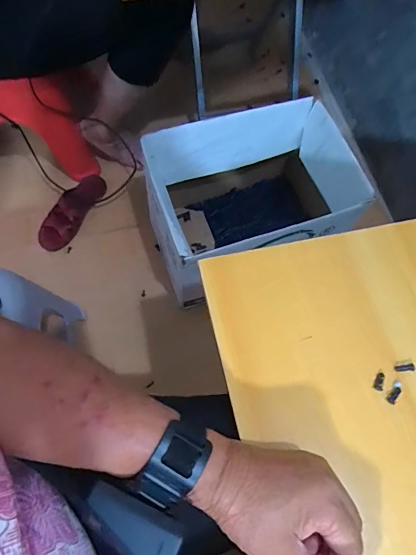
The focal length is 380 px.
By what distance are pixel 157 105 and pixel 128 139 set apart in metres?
0.30

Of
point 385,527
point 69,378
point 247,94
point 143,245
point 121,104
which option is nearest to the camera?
point 69,378

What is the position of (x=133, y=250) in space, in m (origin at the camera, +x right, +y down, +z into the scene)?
(-0.190, -0.069, 0.969)

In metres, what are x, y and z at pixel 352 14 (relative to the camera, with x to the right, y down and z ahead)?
(0.390, -0.707, 1.031)

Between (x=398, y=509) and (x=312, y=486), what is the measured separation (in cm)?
11.1

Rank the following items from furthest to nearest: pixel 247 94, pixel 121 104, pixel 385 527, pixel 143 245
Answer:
1. pixel 247 94
2. pixel 143 245
3. pixel 121 104
4. pixel 385 527

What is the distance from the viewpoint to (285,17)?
122.0cm

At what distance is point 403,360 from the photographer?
1.188 ft

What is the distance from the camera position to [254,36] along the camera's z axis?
1.27 metres

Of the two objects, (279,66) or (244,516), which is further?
(279,66)

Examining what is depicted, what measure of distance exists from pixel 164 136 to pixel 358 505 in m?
0.67

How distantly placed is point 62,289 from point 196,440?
0.80 m

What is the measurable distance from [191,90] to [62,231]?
2.342ft

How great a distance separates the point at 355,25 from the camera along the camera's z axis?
1.03 meters

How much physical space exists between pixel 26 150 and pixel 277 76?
2.637ft

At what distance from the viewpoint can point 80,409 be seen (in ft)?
0.81

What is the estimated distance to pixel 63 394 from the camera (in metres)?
0.24

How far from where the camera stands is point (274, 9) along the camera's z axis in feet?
3.87

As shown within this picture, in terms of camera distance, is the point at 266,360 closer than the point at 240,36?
Yes

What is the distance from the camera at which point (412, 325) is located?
38.0cm

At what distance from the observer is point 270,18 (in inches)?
47.57

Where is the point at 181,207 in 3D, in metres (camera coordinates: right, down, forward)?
(-0.068, -0.178, 0.984)

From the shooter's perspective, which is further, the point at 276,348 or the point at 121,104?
the point at 121,104
